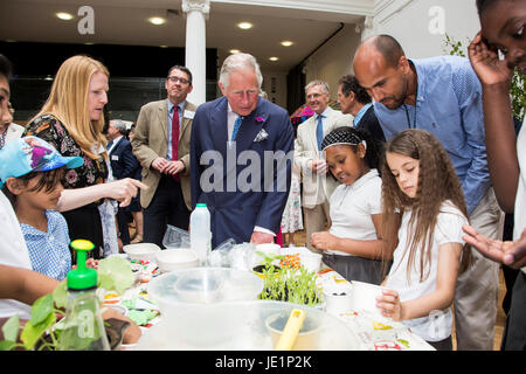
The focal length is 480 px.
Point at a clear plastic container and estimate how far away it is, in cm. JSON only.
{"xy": [202, 288], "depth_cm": 129.9}
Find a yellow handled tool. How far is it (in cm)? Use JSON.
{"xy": [291, 330], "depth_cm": 97.9}
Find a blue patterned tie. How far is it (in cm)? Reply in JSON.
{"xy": [319, 131], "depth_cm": 375.1}
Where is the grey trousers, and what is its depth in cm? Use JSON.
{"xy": [479, 284], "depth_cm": 183.8}
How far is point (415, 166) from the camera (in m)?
1.755
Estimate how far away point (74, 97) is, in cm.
204.1
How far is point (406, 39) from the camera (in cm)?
500.3
